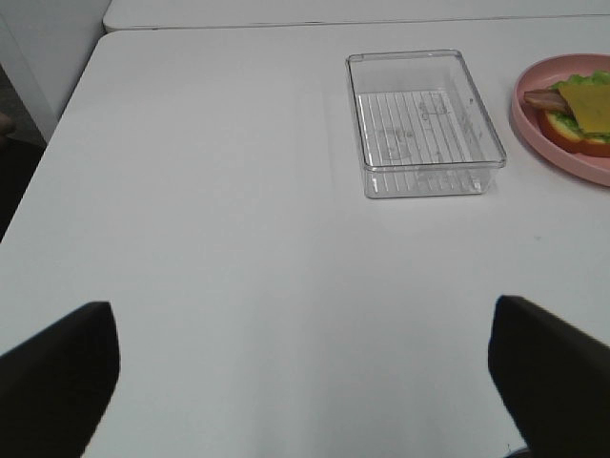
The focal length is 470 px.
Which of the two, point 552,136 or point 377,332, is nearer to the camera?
point 377,332

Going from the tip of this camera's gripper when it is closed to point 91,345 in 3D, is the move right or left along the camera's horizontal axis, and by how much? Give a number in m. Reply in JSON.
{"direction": "left", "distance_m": 0.047}

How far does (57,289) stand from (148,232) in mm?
89

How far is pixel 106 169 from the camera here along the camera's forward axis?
50.3 cm

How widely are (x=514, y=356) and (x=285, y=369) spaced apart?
0.895 feet

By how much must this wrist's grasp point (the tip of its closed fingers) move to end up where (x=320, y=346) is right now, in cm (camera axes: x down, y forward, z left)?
(7.8, 25.1, -1.4)

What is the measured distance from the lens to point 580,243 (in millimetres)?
434

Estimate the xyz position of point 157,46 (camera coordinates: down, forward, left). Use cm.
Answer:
(-22.4, 65.7, 20.2)

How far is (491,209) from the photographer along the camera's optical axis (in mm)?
461

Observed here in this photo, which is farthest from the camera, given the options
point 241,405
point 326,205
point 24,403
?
point 326,205

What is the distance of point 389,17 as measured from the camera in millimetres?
693

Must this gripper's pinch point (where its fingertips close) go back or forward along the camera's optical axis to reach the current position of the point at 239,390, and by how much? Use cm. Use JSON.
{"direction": "forward", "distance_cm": 23.0}

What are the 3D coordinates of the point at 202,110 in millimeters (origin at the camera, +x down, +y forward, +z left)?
(-117, 566, 121)

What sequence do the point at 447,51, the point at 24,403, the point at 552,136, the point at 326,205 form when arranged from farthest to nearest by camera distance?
the point at 447,51 → the point at 552,136 → the point at 326,205 → the point at 24,403

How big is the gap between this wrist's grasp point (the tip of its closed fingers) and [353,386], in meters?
0.254

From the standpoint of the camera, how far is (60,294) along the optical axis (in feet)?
1.332

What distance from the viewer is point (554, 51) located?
0.632 metres

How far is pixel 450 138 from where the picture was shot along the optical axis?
52.7 cm

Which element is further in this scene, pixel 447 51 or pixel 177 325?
pixel 447 51

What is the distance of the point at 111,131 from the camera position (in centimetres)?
54.3

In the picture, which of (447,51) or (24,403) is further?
(447,51)

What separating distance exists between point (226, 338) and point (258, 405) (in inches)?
2.33

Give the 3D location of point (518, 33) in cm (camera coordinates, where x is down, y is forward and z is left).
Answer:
(-24.2, 66.1, -30.0)

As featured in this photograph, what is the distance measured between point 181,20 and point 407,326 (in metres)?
0.554

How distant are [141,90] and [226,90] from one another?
10.6 cm

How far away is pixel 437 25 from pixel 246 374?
555 mm

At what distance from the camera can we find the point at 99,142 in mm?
531
